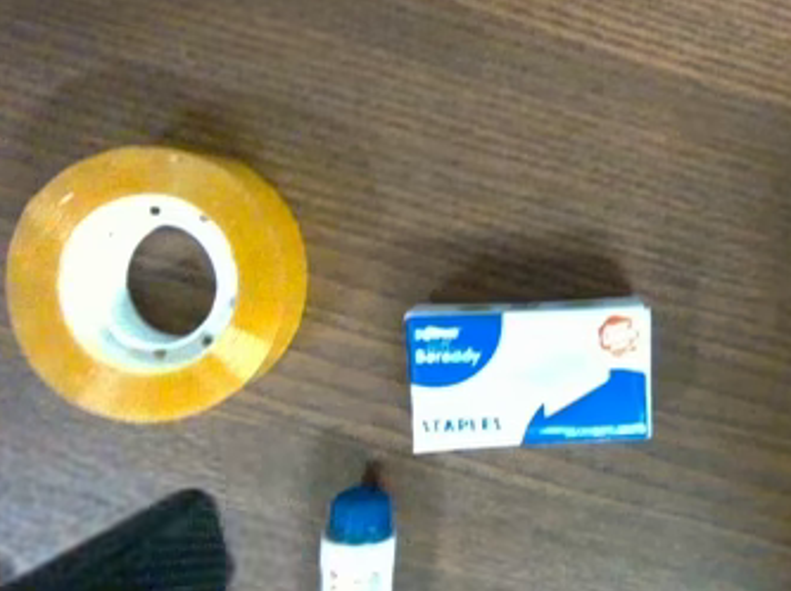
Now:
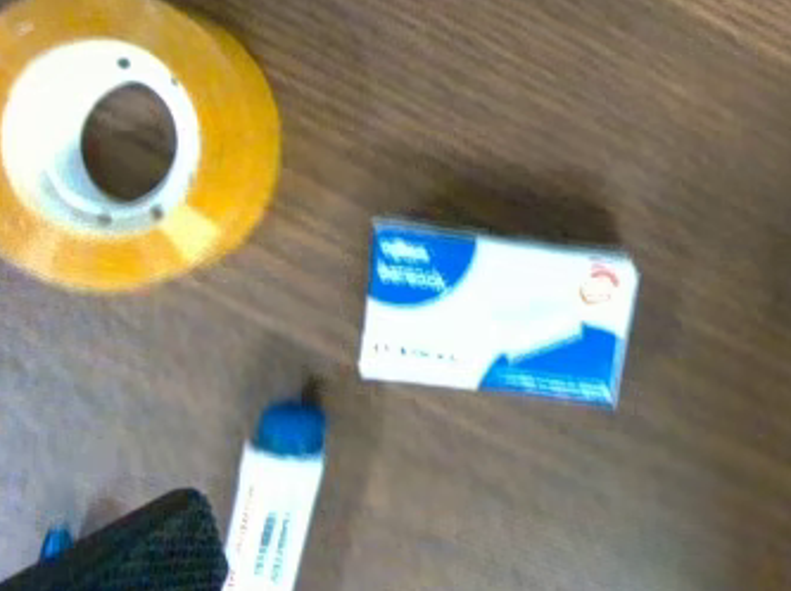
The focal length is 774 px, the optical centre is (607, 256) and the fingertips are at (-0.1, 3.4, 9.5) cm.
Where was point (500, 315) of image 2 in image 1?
[533, 376]
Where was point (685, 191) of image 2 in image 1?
[679, 228]
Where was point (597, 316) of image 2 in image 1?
[622, 361]
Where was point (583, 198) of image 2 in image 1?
[586, 251]
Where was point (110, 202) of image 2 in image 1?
[164, 338]
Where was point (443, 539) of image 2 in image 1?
out of view
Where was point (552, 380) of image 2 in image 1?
[590, 426]
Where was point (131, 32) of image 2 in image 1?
[160, 183]
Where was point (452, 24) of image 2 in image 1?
[442, 118]
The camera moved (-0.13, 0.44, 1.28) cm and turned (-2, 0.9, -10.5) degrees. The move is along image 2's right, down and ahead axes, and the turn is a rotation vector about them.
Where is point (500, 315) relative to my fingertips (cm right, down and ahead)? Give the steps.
Same point in image 1: (533, 376)
Lens distortion: small
Without the rotation = (533, 376) rotated by (2, -0.9, 10.5) degrees = (503, 332)
Disparity in y = 332 - 315 = 17 px
Pixels from centre = 332 - 256 = 76 px
Depth = (focal length * move down - pixels from centre * move ahead) / disparity = (774 * 0.44 - 76 * 1.28) / 17 = (340.56 - 97.28) / 17 = 243.28 / 17 = 14.3 cm
Right of the camera = (x - centre x) * depth / focal length = (500 - 607) * 14.3 / 774 = -2.0 cm
Down from the camera = (y - centre y) * depth / focal length = (315 - 256) * 14.3 / 774 = 1.1 cm
Offset = (right, down, depth) - fingertips = (-2.0, 1.1, 14.3) - (-0.1, 3.4, 9.5) = (-1.9, -2.3, 4.8) cm
If I closed now, would that point be between the fingertips? no
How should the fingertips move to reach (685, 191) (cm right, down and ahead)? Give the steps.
Same point in image 1: (679, 228)
Lens distortion: small
Without the rotation = (679, 228) rotated by (2, -0.9, 10.5) degrees = (673, 214)
Disparity in y = 214 - 191 = 23 px
Pixels from centre = 214 - 256 = -42 px
Depth = (focal length * move down - pixels from centre * move ahead) / disparity = (774 * 0.44 - (-42) * 1.28) / 23 = (340.56 - (-53.76)) / 23 = 394.32 / 23 = 17.1 cm
Right of the camera = (x - centre x) * depth / focal length = (685 - 607) * 17.1 / 774 = 1.7 cm
Down from the camera = (y - centre y) * depth / focal length = (191 - 256) * 17.1 / 774 = -1.4 cm
Offset = (right, down, depth) - fingertips = (1.7, -1.4, 17.1) - (-0.1, 3.4, 9.5) = (1.8, -4.8, 7.6) cm
If I closed now, would that point be between the fingertips? no
